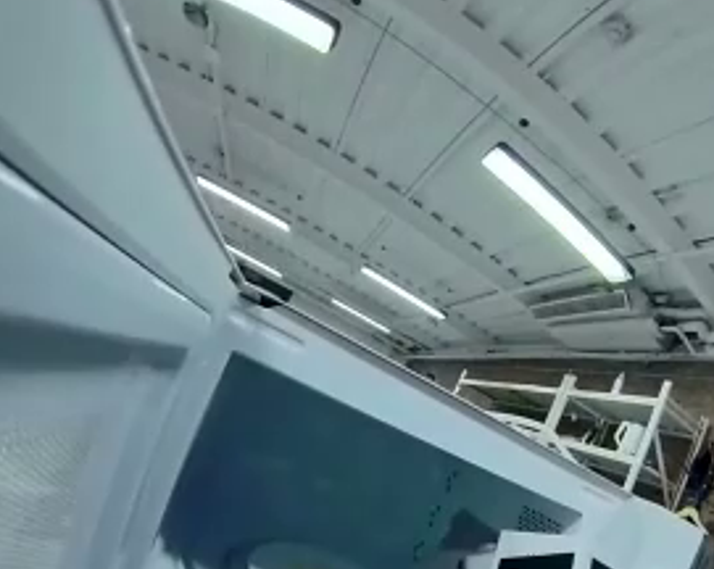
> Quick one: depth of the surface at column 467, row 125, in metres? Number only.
2.584
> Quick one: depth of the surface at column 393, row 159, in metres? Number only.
3.354
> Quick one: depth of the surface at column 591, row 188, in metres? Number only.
2.326
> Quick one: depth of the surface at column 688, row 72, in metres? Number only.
1.390
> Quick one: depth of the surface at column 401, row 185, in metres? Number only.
3.633
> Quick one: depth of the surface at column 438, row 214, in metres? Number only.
3.712
